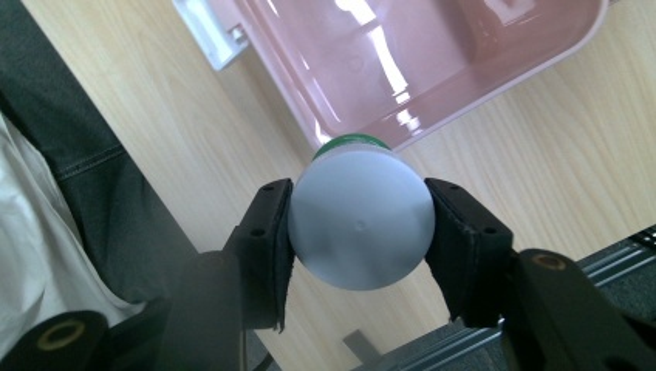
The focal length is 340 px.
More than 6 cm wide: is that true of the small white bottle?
No.
